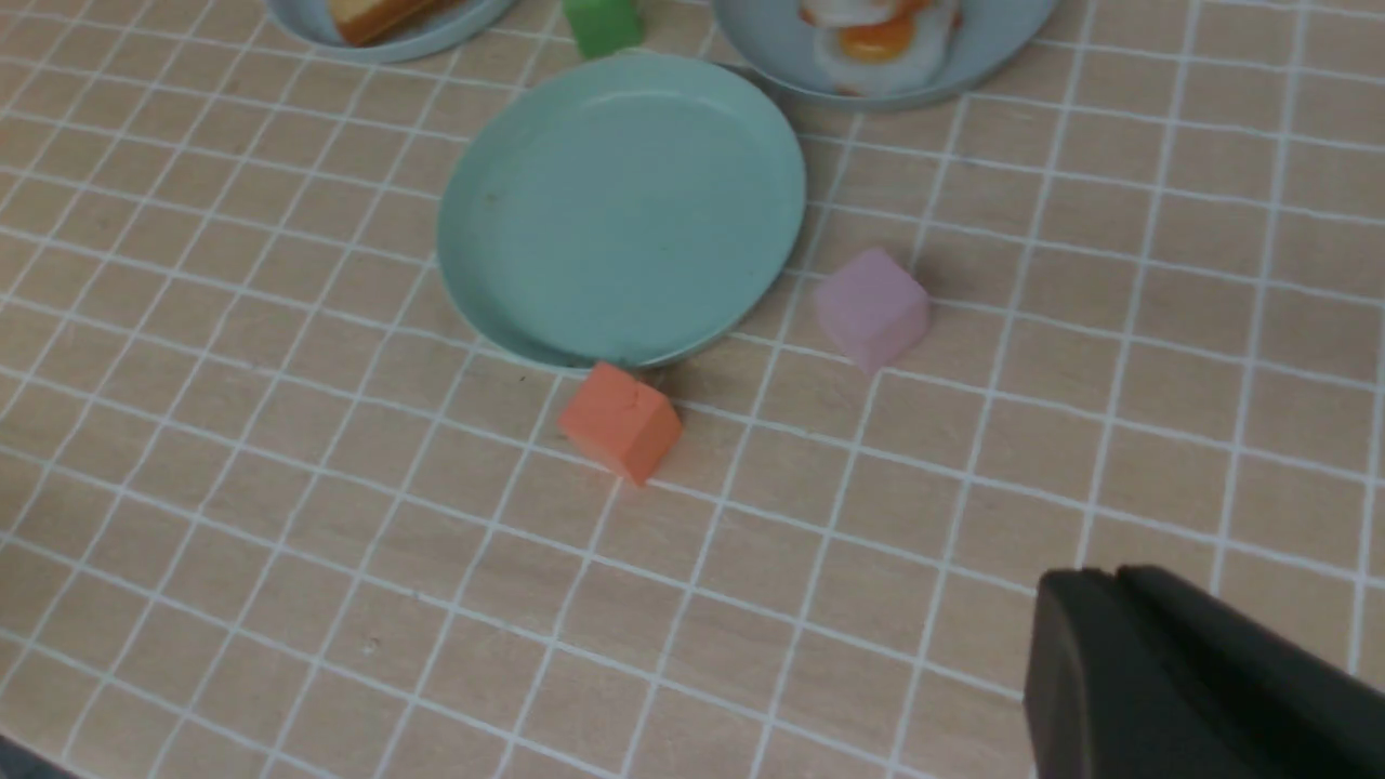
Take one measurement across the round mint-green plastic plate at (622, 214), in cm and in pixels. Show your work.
Actual size ≈ 18.6 cm
Opposite edges: (440, 211), (803, 211)
Apparent size = 803 − 440 = 363 px
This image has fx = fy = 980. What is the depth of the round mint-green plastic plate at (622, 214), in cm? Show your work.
Depth = focal length × actual size ÷ apparent size = 980 × 18.6 ÷ 363 = 50.2 cm
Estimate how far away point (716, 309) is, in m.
0.46
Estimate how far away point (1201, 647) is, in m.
0.09
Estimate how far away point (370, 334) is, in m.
0.50
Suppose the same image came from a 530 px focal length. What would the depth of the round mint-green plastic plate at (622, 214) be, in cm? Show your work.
Depth = focal length × actual size ÷ apparent size = 530 × 18.6 ÷ 363 = 27.2 cm
